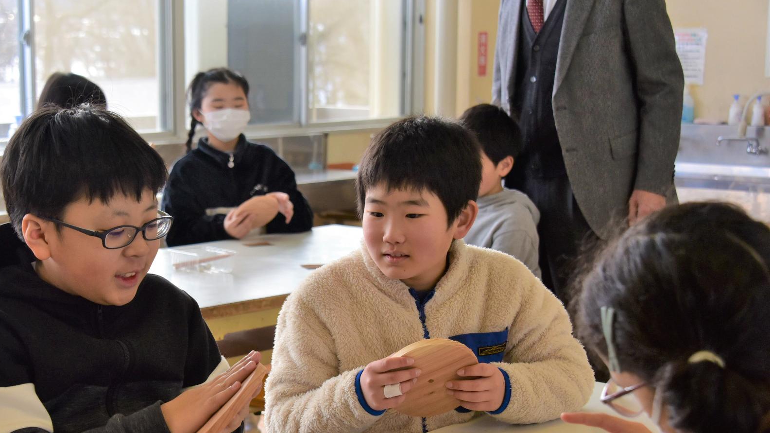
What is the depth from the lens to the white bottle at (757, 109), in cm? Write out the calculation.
Edges: (758, 96), (757, 127)
Physical size across the view ~ 15.6 cm
Size in the image = sqrt((758 - 757)**2 + (127 - 96)**2) = 31 px
Focal length ~ 970 px
Depth = focal length * physical size / size in the image = 970 * 15.6 / 31 = 488.1 cm
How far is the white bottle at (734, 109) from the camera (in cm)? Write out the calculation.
Edges: (738, 94), (733, 125)
Physical size across the view ~ 16.8 cm
Size in the image = sqrt((738 - 733)**2 + (125 - 94)**2) = 31 px
Depth = focal length * physical size / size in the image = 970 * 16.8 / 31 = 525.7 cm
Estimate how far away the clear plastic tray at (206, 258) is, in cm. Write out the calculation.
Edges: (170, 259), (233, 259)
Physical size across the view ~ 20.6 cm
Size in the image = 233 - 170 = 63 px
Depth = focal length * physical size / size in the image = 970 * 20.6 / 63 = 317.2 cm
